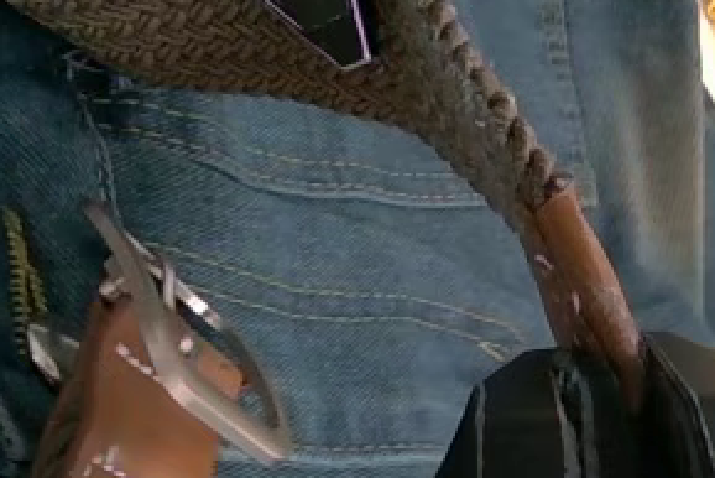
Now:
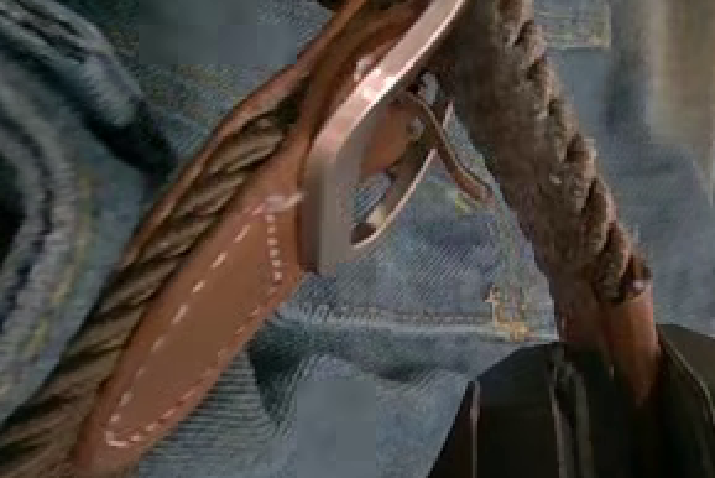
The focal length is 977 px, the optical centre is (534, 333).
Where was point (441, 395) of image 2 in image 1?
out of view
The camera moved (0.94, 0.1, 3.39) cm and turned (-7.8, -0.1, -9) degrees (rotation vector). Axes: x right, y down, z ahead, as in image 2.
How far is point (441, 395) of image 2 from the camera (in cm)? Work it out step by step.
Same point in image 1: out of view, so can't triangulate
Depth ≈ 22.8 cm
